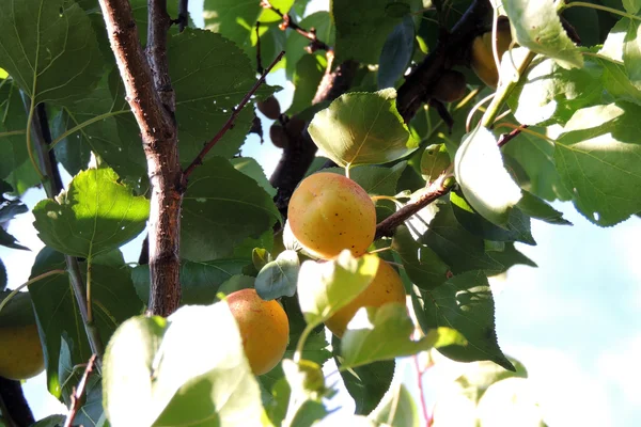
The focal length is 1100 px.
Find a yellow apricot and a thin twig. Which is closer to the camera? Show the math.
Yellow apricot: at (331, 216), depth ≈ 47.4 cm
Thin twig: at (231, 119), depth ≈ 53.8 cm
Depths: 47.4 < 53.8
Closer to the camera: yellow apricot
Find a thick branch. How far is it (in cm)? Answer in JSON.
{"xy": [412, 207], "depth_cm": 47.9}
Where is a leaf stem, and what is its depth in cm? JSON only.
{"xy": [86, 124], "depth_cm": 58.6}
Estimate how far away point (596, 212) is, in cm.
52.8
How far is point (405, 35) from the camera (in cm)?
71.0
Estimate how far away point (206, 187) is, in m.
0.602
